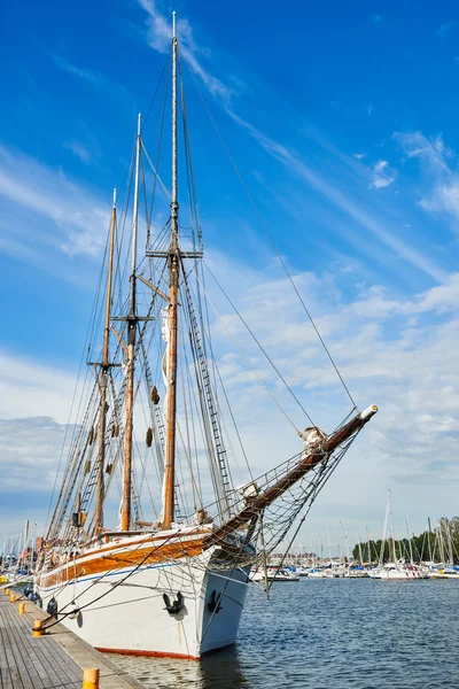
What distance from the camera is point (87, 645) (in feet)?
59.7

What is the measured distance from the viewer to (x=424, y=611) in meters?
54.4

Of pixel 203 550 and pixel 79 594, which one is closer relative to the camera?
pixel 203 550

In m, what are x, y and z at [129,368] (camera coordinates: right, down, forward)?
(-5.30, 1.24, 33.66)

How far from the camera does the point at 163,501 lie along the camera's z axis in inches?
955

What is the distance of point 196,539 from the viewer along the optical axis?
71.1ft

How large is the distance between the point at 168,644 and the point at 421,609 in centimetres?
4240

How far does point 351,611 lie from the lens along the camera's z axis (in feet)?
182

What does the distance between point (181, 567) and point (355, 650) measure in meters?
12.9

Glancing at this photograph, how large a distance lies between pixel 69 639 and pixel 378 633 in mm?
23878

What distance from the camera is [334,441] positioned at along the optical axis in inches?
787

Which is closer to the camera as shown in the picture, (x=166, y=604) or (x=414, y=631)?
(x=166, y=604)

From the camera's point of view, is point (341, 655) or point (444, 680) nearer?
point (444, 680)

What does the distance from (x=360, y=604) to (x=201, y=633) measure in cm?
4845

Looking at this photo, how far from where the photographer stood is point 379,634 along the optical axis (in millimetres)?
37031

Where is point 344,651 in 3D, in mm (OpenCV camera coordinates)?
(5320, 14160, 29438)

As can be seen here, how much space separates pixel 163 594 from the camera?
2158 centimetres

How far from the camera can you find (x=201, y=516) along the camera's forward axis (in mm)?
23531

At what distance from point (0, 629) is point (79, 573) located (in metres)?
4.02

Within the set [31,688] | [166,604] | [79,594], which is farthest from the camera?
[79,594]

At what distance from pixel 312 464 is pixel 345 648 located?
49.7 feet

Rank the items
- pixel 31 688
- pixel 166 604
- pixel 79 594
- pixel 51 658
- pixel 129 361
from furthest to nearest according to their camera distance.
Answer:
1. pixel 129 361
2. pixel 79 594
3. pixel 166 604
4. pixel 51 658
5. pixel 31 688

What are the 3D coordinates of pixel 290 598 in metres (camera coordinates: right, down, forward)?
(7.49, 30.99, 77.81)
